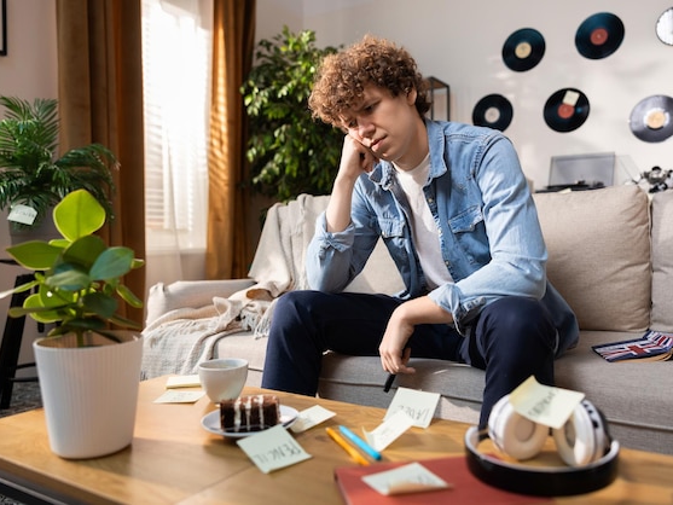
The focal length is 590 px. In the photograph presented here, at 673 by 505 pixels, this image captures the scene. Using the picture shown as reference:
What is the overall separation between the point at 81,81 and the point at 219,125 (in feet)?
3.27

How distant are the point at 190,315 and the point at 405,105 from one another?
1.03 m

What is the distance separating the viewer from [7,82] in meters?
2.55

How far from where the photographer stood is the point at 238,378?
0.96 m

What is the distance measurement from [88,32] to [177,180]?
90 centimetres

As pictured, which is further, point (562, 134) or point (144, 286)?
point (562, 134)

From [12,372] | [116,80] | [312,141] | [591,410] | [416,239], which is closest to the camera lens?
[591,410]

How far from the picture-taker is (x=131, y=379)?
2.61ft

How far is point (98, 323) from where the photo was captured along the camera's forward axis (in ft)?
2.53

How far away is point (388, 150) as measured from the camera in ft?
4.27

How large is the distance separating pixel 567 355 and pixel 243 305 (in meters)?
0.99

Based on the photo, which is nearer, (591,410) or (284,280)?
(591,410)

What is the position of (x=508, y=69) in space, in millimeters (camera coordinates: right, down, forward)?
(1104, -1178, 3788)

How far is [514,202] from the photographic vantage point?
46.5 inches

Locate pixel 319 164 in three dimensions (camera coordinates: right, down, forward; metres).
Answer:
(-0.10, -0.50, 3.38)

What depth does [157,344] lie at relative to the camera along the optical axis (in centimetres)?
180

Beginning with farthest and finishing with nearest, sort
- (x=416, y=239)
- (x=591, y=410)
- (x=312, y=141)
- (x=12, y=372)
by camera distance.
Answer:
(x=312, y=141)
(x=12, y=372)
(x=416, y=239)
(x=591, y=410)

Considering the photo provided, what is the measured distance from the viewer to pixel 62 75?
2.56m

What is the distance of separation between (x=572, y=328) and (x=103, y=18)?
2.41m

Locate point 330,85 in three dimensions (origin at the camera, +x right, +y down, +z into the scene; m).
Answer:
(-0.01, -0.37, 1.31)

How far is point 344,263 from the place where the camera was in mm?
1474

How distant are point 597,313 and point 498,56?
2644 millimetres

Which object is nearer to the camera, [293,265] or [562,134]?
[293,265]
